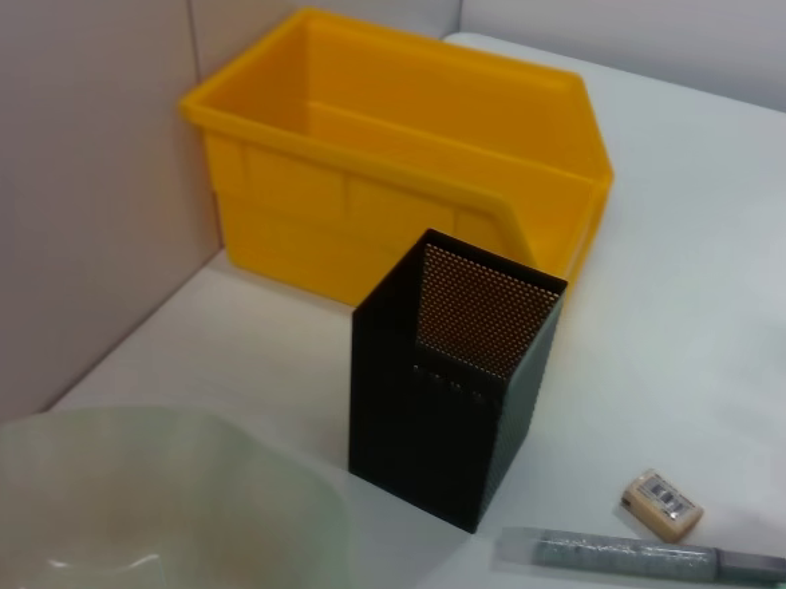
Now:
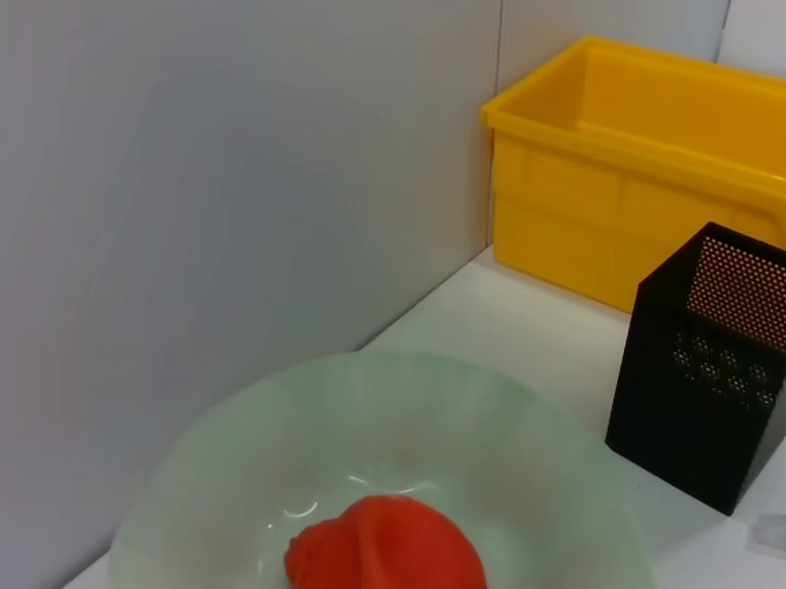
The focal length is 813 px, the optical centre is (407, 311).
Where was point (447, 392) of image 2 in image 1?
[157, 448]
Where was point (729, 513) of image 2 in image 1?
[472, 531]
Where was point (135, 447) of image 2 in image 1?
out of view
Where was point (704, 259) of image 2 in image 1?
[429, 266]
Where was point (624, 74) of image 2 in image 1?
[349, 51]
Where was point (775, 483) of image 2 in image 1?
[518, 489]
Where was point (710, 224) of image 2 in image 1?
[429, 231]
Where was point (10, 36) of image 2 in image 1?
out of view
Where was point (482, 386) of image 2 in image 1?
[197, 435]
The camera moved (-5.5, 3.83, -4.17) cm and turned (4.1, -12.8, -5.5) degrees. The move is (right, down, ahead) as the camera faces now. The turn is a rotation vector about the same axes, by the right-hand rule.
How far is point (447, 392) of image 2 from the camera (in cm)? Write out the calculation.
Same point in image 1: (157, 448)
Lens distortion: small
With the camera's turn undone = (157, 448) rotated by (-4.1, 12.8, 5.5) degrees = (330, 486)
Parallax in x = 330 − 447 = -117 px
Pixels from centre = 330 − 407 = -77 px
Depth = (focal length × move right − pixels from centre × move ahead) ÷ parallax = (813 × (-5.5) − (-77) × (-4.17)) ÷ (-117) = (-4471.5 − 321.09) ÷ (-117) = -4792.59 ÷ (-117) = 41.0 cm
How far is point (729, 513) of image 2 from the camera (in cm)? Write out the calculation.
Same point in image 1: (472, 531)
Lens distortion: small
With the camera's turn undone = (472, 531) rotated by (-4.1, 12.8, 5.5) degrees = (639, 620)
Parallax in y = 620 − 513 = 107 px
Pixels from centre = 620 − 311 = 309 px
Depth = (focal length × move down − pixels from centre × move ahead) ÷ parallax = (813 × 3.83 − 309 × (-4.17)) ÷ 107 = (3113.79 − (-1288.53)) ÷ 107 = 4402.32 ÷ 107 = 41.1 cm
